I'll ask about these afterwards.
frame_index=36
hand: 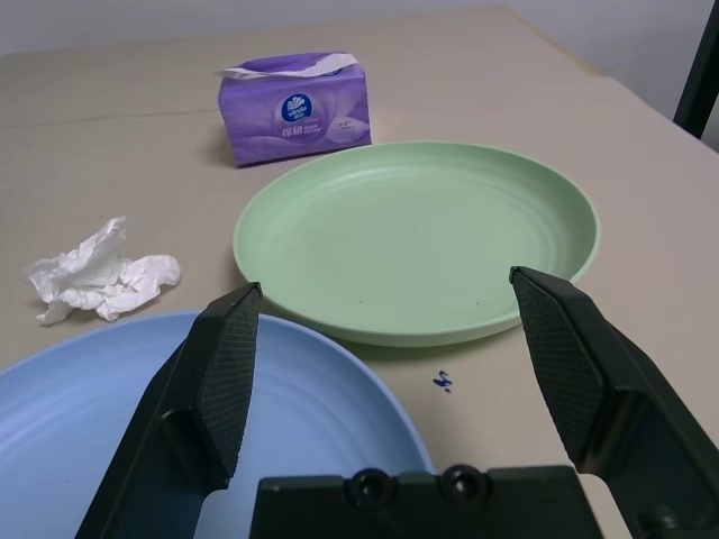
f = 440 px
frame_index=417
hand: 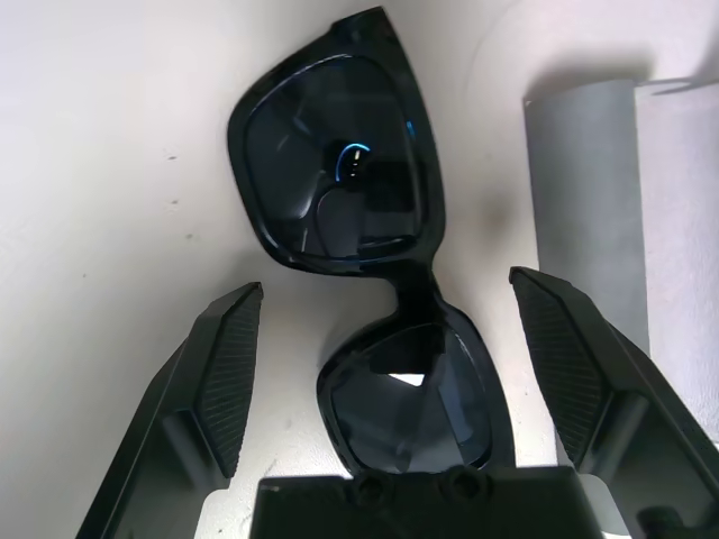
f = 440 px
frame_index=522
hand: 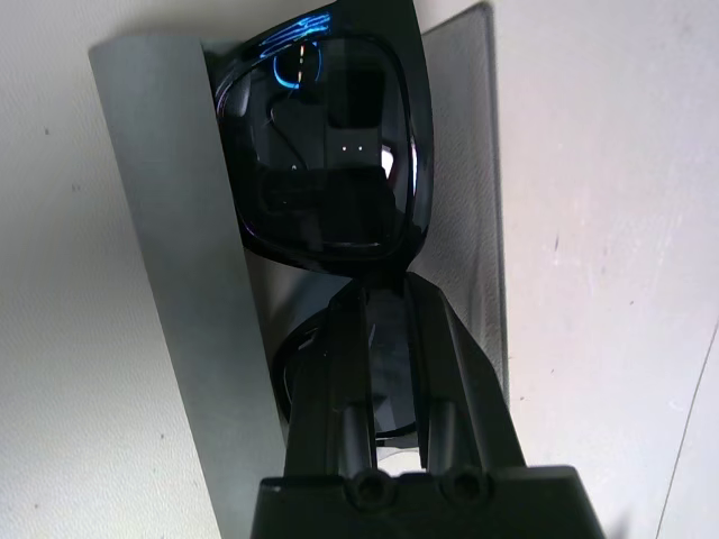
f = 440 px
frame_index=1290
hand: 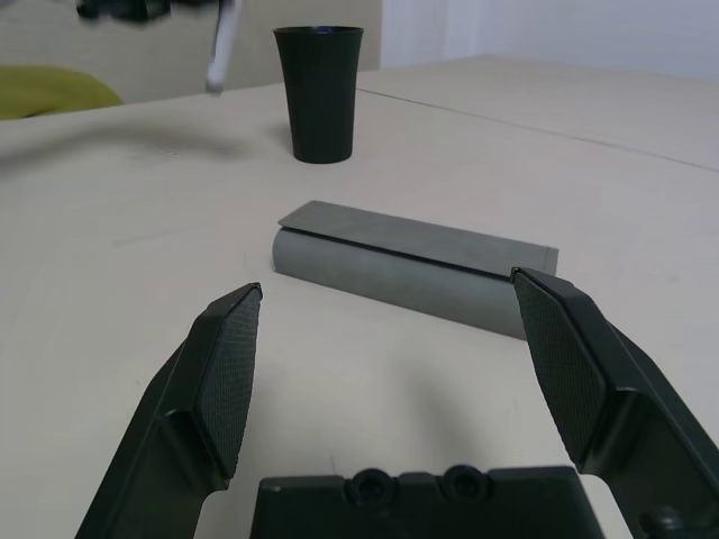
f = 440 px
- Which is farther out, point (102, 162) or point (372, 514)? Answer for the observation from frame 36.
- point (102, 162)
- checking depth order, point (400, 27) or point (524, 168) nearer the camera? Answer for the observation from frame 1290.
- point (524, 168)
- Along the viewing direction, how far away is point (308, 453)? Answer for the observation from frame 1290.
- ~167 mm
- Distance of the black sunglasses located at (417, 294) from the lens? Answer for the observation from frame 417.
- ~136 mm
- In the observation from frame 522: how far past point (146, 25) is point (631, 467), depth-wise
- ~180 mm
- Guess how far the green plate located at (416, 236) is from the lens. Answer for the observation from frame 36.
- ~266 mm
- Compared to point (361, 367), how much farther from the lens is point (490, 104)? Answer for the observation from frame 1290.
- ~442 mm
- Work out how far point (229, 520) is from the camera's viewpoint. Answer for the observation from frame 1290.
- ~144 mm
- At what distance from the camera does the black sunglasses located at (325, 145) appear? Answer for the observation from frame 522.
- ~116 mm
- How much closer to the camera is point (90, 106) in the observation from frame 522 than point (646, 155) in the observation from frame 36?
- 233 mm
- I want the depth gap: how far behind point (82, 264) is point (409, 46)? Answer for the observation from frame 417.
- ~21 mm
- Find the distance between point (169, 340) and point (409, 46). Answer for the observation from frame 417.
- ~112 mm
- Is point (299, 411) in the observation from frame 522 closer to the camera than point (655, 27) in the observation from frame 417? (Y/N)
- Y
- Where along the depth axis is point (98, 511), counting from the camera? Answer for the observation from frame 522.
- ~127 mm
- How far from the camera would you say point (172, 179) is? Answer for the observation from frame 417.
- ~118 mm
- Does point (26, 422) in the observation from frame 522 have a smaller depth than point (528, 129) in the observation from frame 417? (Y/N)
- Y
